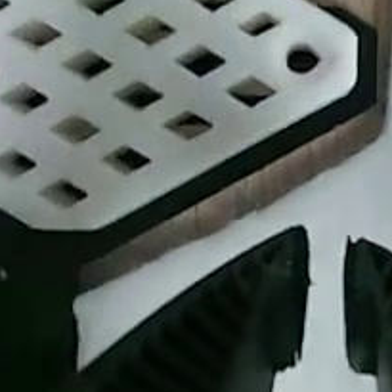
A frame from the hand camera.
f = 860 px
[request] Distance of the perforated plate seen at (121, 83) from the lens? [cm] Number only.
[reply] 14
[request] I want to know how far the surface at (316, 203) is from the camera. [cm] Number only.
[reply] 15
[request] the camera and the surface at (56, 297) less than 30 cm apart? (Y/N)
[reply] Y
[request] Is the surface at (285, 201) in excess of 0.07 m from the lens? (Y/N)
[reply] Y
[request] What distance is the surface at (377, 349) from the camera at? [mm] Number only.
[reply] 117
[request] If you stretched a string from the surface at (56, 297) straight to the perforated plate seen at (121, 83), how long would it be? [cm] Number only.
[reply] 4
